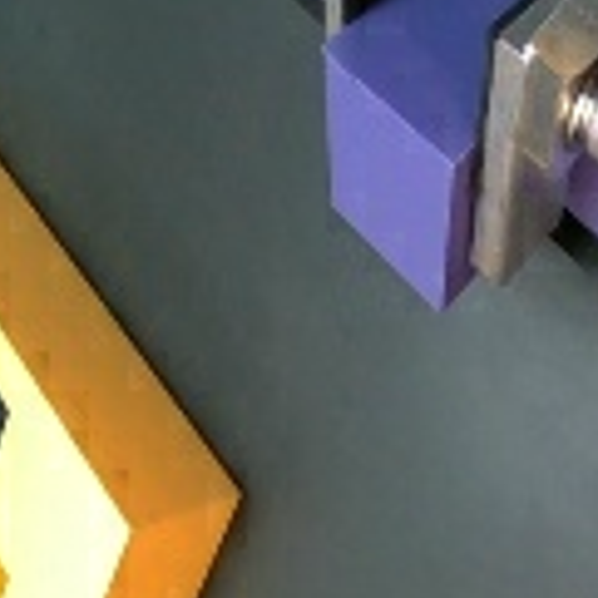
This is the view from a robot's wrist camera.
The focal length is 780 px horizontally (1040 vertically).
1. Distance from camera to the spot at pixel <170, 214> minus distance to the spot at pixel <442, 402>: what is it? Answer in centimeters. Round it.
~6 cm
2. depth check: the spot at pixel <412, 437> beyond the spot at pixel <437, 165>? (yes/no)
Yes
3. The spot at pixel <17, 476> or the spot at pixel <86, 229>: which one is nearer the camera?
The spot at pixel <17, 476>
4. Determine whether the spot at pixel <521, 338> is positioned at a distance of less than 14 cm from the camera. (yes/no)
No
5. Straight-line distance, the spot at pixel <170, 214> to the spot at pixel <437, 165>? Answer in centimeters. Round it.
~18 cm
